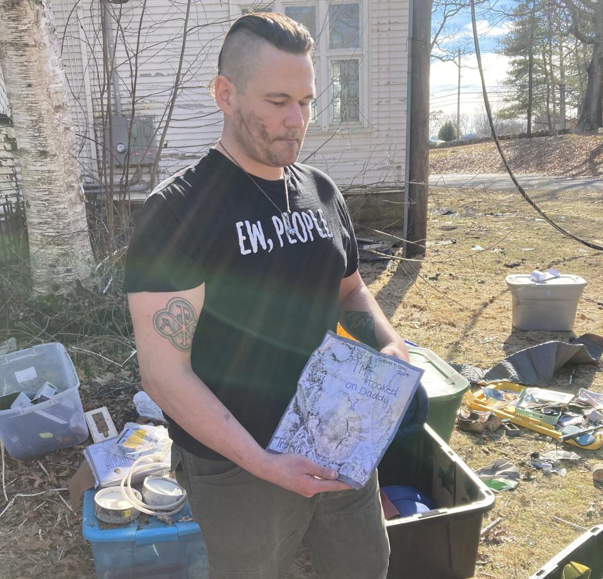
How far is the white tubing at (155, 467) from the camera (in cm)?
232.4
